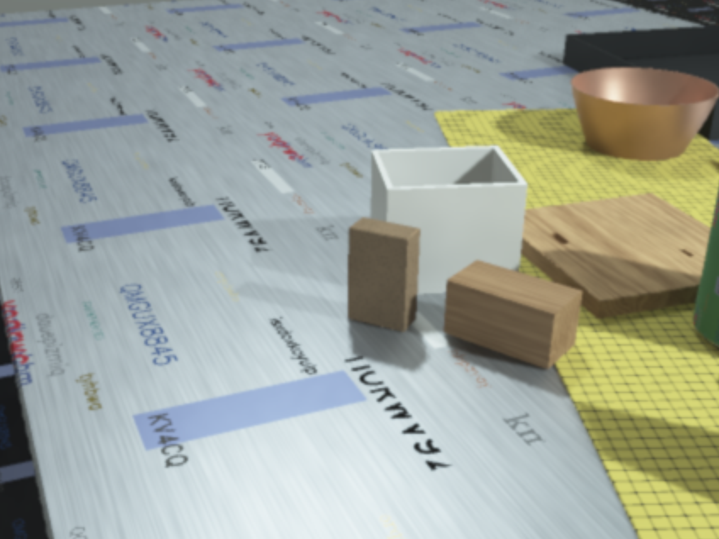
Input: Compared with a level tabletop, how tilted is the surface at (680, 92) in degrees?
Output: 71°
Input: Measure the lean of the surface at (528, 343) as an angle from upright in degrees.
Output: 0°
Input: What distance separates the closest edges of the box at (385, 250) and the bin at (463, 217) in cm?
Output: 2.1 cm
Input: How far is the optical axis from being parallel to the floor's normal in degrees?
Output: 64°
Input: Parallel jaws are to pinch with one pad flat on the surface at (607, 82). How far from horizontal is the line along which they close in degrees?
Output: 18°
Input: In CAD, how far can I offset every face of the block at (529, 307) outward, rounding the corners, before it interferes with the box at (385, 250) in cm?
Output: 2.1 cm
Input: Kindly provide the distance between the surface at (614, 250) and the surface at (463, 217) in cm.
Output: 12.0 cm
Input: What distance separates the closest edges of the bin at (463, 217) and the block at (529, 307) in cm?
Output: 2.8 cm
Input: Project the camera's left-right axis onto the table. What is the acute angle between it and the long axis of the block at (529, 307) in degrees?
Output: 36°
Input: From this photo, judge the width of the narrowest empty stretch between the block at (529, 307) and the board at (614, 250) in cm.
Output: 3.7 cm
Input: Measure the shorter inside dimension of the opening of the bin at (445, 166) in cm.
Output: 6.7 cm
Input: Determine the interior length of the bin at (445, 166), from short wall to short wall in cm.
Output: 8.0 cm
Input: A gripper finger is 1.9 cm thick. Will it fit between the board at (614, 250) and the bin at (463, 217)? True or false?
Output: False
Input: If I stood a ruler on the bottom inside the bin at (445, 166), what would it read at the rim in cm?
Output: 6.9 cm
